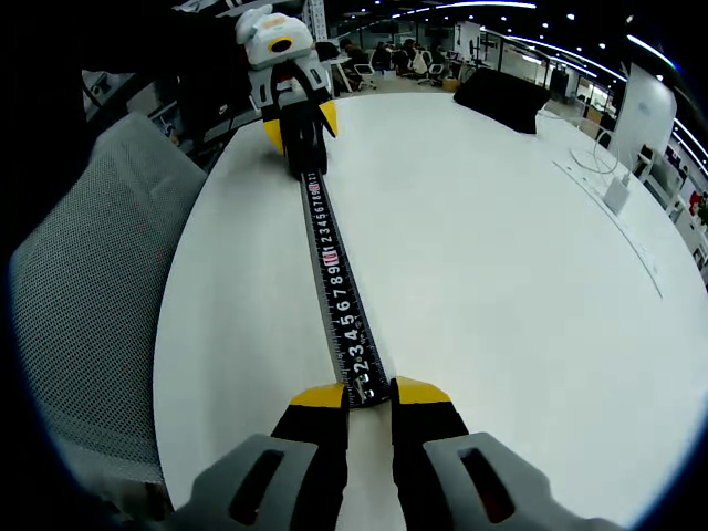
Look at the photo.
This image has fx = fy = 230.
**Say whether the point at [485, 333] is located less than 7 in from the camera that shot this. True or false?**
True

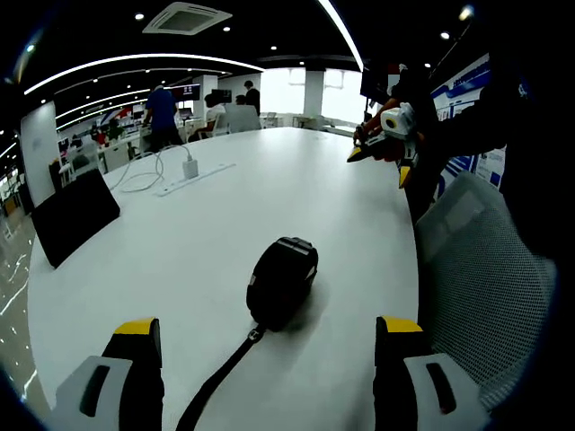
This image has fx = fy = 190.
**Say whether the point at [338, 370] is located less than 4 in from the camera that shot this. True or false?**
False

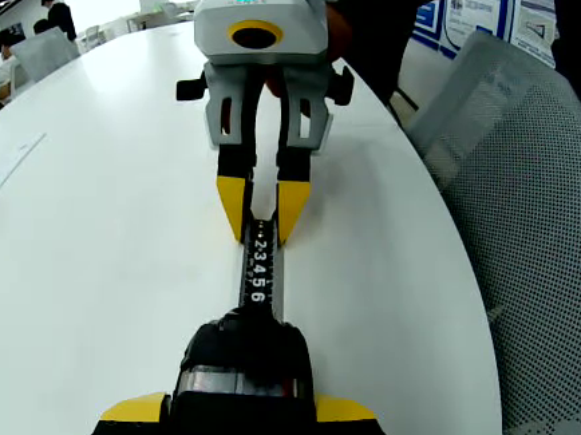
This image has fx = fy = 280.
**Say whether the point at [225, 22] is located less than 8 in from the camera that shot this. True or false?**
True

